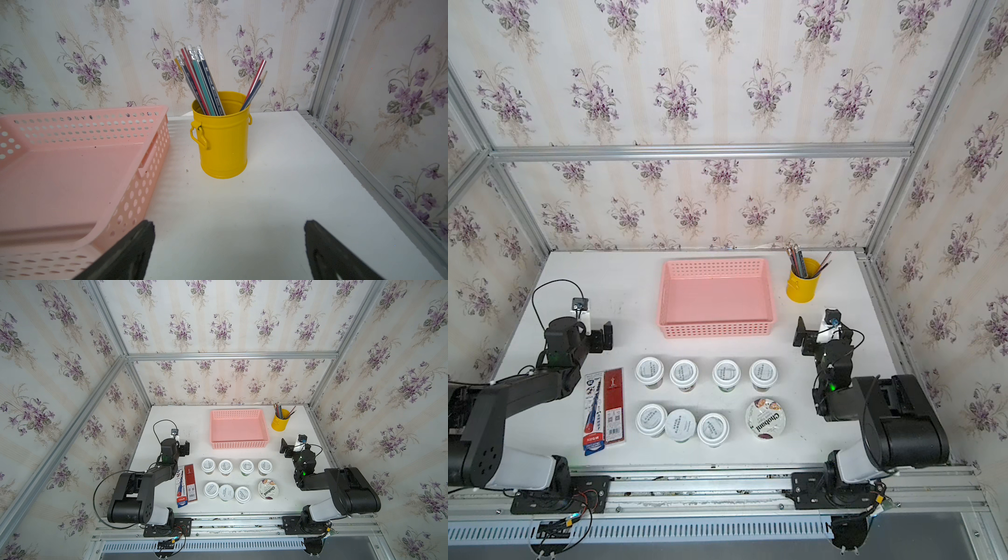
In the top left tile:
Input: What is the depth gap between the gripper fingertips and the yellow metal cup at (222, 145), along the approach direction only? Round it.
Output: roughly 15 centimetres
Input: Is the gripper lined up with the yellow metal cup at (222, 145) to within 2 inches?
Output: yes
